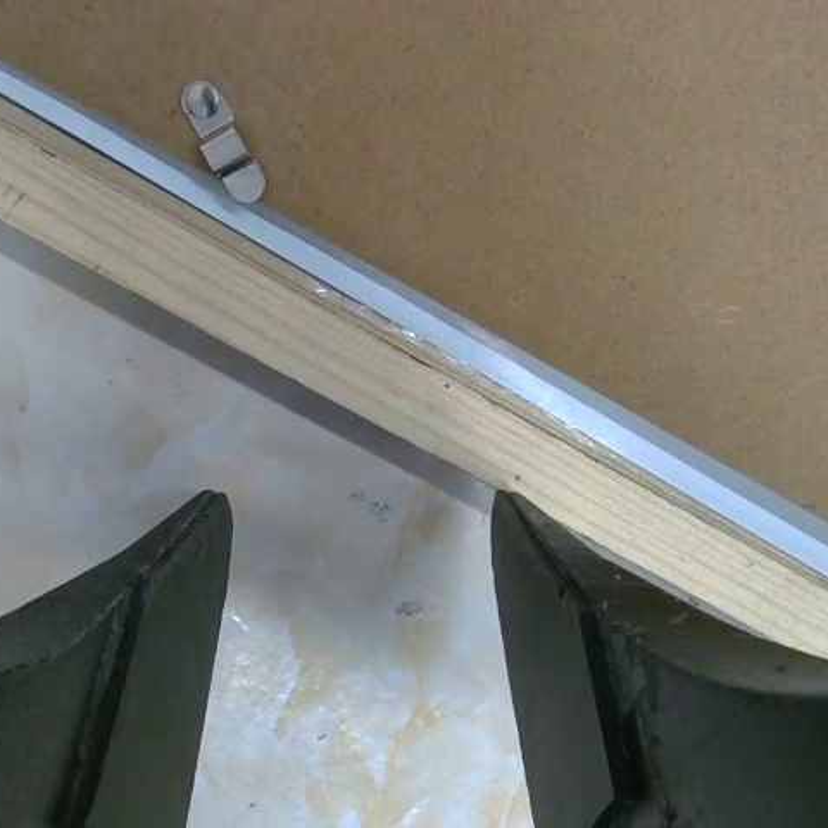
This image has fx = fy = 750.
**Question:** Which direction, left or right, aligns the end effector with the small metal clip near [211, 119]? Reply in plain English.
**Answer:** In this image, the small metal clip near [211, 119] sits on the gripper's left.

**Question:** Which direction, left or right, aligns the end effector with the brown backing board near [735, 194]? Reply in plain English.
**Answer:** In this image, the brown backing board near [735, 194] sits on the gripper's right.

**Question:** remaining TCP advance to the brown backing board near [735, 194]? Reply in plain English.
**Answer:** To be level with the brown backing board near [735, 194], the gripper must still advance 50 mm.

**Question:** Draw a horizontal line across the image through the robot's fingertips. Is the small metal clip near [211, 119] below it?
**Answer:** No.

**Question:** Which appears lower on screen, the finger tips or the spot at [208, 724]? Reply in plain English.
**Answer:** In the picture, the spot at [208, 724] appears lower than the finger tips.

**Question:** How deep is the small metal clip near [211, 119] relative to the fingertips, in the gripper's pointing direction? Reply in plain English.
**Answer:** To be level with the small metal clip near [211, 119], the gripper must still advance 54 mm.

